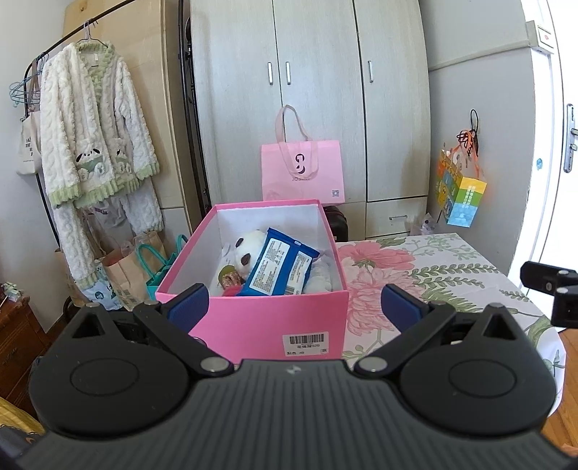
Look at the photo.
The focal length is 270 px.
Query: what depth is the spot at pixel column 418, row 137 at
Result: approx. 1112 mm
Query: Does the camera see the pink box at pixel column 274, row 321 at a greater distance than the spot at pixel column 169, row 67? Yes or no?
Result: no
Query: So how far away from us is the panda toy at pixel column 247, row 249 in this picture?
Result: approx. 379 mm
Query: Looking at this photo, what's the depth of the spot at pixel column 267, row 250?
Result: approx. 363 mm
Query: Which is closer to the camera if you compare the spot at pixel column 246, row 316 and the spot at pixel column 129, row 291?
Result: the spot at pixel column 246, row 316
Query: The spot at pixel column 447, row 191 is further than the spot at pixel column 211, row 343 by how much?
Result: approx. 605 mm
